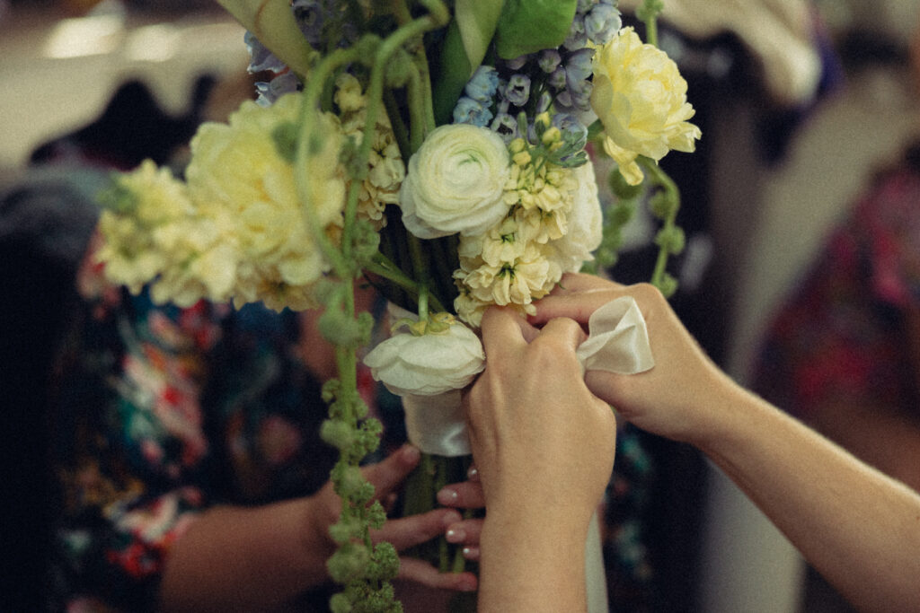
the light-colored bloom near column 266, row 197 grasp width - 8 centimetres
the white ranunculus near column 428, row 361 vs the light-colored bloom near column 266, row 197 farther - The white ranunculus
max dimension of the white ranunculus near column 428, row 361 - 6 centimetres
longest extent of the cream ranunculus bloom near column 641, row 103 - 6 centimetres
